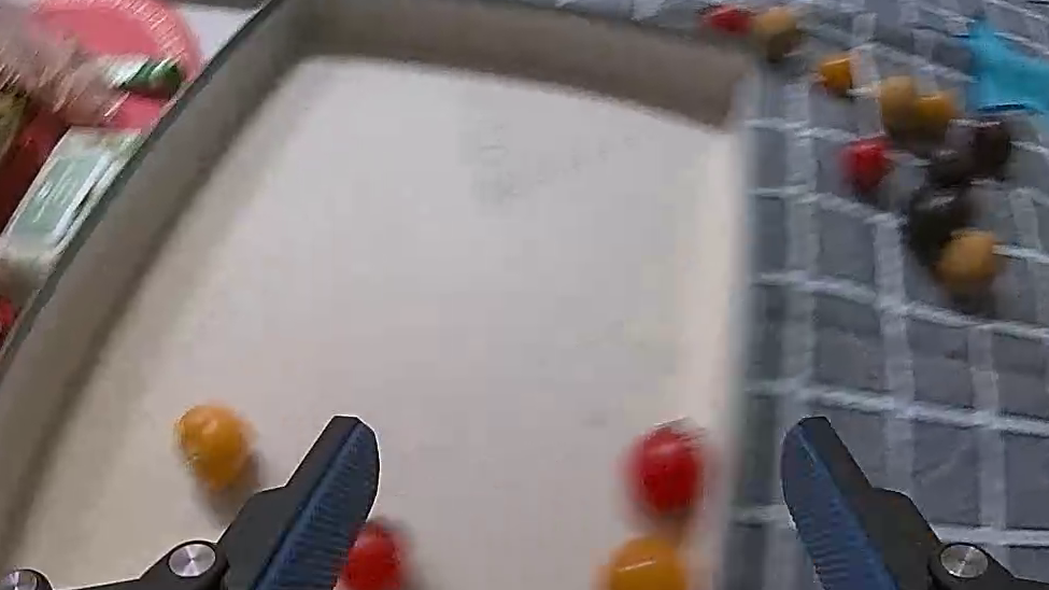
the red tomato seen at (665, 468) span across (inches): 0.8
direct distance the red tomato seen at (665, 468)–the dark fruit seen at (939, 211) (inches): 6.0
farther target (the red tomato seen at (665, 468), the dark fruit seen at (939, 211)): dark fruit
